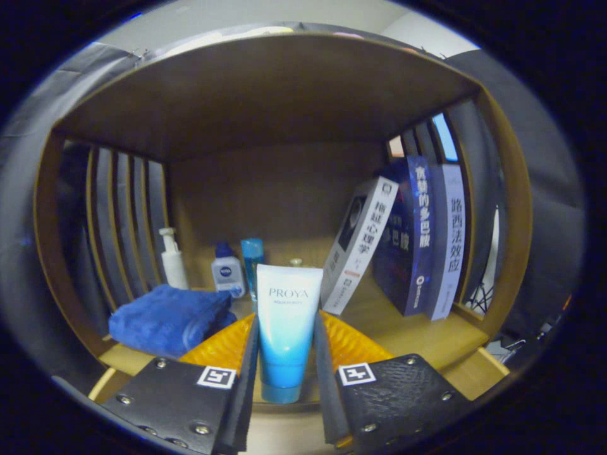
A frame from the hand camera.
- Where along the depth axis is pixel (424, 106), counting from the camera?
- The camera is 8.7 in from pixel (424, 106).
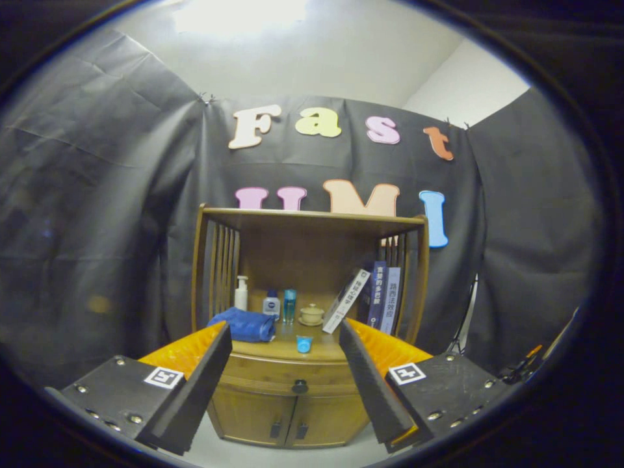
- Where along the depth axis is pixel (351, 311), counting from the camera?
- The camera is 29.8 in from pixel (351, 311).
